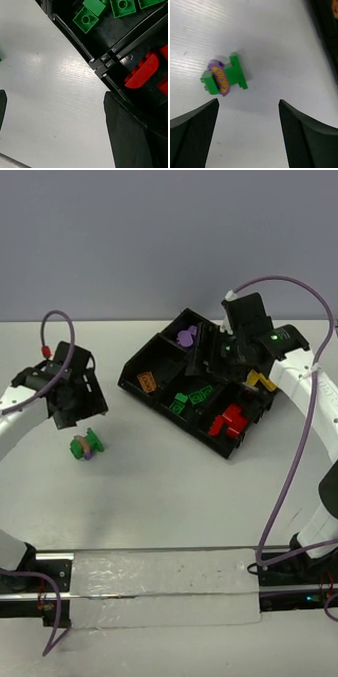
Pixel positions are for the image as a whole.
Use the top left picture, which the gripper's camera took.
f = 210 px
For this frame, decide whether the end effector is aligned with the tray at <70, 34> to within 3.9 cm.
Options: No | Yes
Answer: No
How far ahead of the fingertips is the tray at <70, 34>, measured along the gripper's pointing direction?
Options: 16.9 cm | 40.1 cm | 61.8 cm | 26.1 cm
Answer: 16.9 cm
